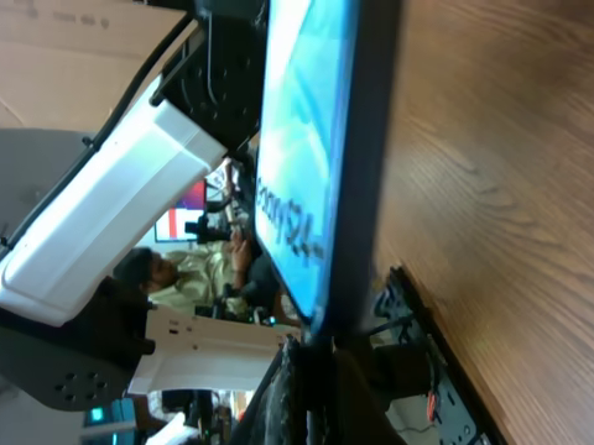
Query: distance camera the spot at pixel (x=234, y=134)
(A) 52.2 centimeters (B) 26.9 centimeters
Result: B
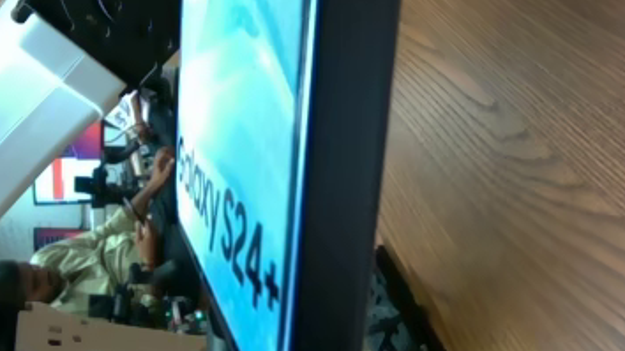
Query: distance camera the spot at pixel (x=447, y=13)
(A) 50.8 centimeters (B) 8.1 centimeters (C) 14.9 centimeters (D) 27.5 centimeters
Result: A
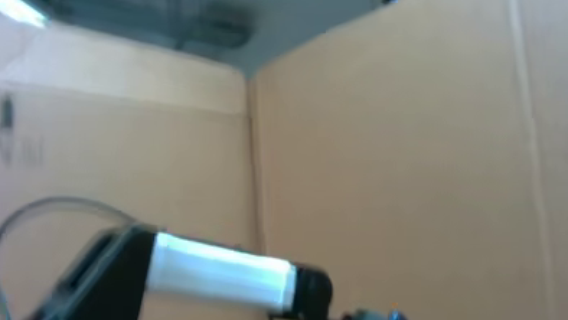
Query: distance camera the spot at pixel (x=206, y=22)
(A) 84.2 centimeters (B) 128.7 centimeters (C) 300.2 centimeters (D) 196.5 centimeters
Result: C
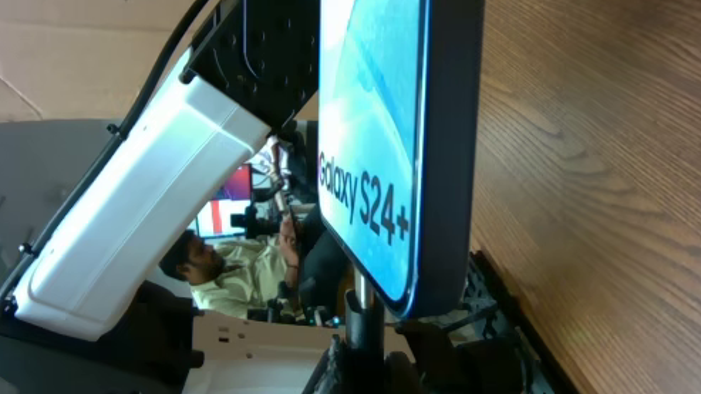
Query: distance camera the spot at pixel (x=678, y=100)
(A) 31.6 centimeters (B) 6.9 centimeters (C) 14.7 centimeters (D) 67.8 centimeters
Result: A
